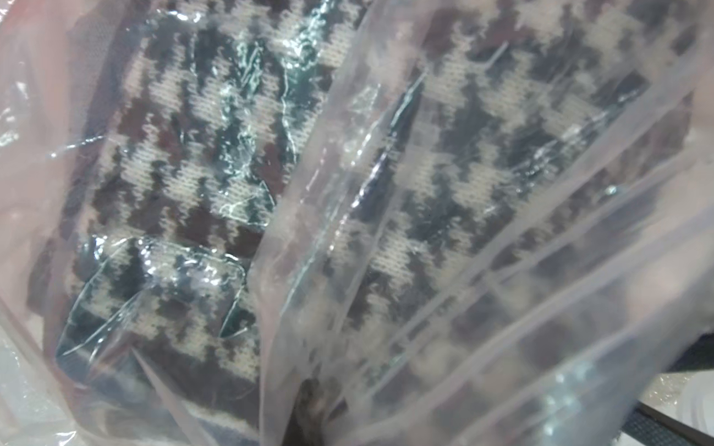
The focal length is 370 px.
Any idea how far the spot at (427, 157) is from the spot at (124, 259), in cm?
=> The Euclidean distance from the spot at (427, 157) to the spot at (124, 259) measures 10.4cm.
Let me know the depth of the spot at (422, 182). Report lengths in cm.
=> The depth of the spot at (422, 182) is 11.1cm.
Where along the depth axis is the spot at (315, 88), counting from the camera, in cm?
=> In camera coordinates, the spot at (315, 88) has a depth of 11.4cm.
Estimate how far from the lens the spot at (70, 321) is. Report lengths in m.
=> The spot at (70, 321) appears at a camera distance of 0.117m.
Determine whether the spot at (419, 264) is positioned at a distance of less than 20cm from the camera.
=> yes
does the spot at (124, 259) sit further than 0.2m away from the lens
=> no
